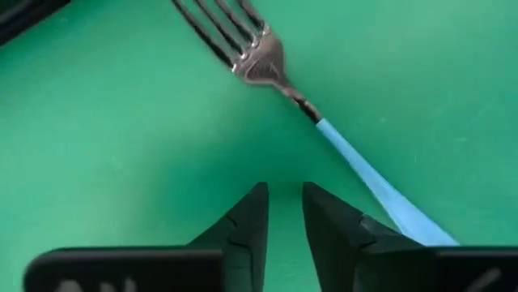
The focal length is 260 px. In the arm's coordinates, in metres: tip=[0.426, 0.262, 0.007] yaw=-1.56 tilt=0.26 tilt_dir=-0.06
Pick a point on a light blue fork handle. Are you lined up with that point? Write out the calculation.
Light blue fork handle: at (419, 228)
Going straight down, the gripper lands at: (285, 194)
Gap right in the picture ≈ 0.054 m
Gap up in the picture ≈ -0.014 m
Picture right, in the arm's axes = (cos(yaw), sin(yaw)) = (cos(-1.56), sin(-1.56)) = (0.011, -1.000)
Picture up, in the arm's axes = (-sin(yaw), cos(yaw)) = (1.000, 0.011)
Move = gap right * picture right + gap up * picture up = 0.054 * (0.011, -1.000) + (-0.014) * (1.000, 0.011) = (-0.013, -0.054) m
Target = tip + move = (0.426, 0.262) + (-0.013, -0.054) = (0.413, 0.208) m
Length of the move = sqrt((-0.013)^2 + (-0.054)^2) = 0.056 m
Lined up (within 0.02 m)? 0.056 >= 0.02, so no
